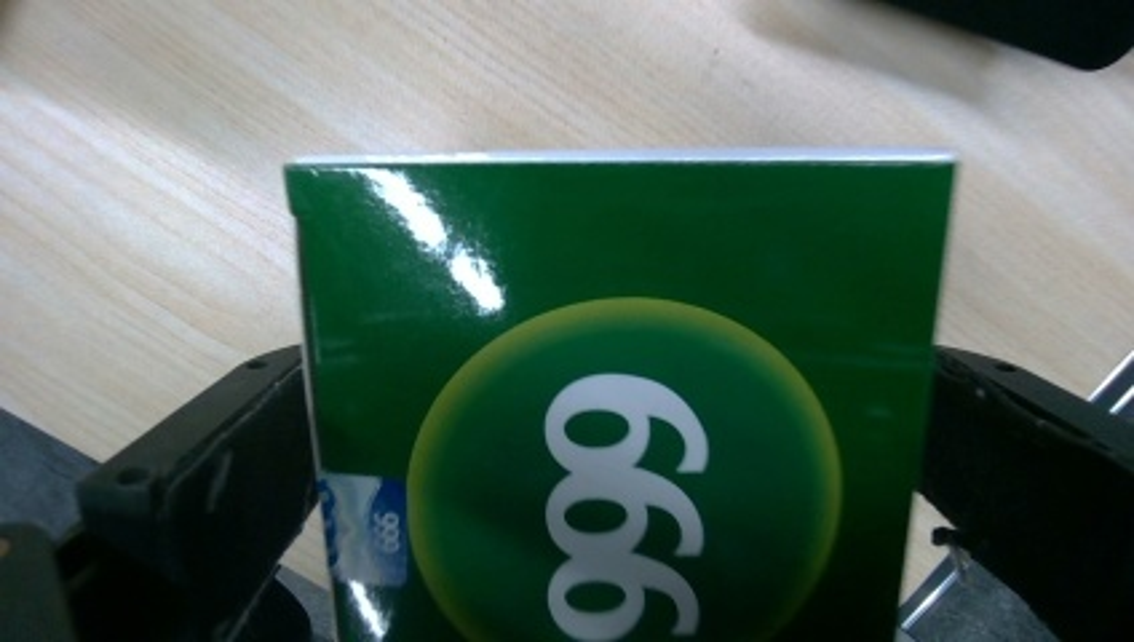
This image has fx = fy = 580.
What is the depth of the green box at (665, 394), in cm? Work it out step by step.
True size ≈ 6.7 cm
Edge pixels: (311, 394), (926, 394)
Size in the image = 926 - 311 = 615 px
Distance = focal length · true size / size in the image = 580 · 6.7 / 615 = 6.3 cm
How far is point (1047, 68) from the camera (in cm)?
13.4
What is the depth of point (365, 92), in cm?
13.3
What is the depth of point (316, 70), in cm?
13.2
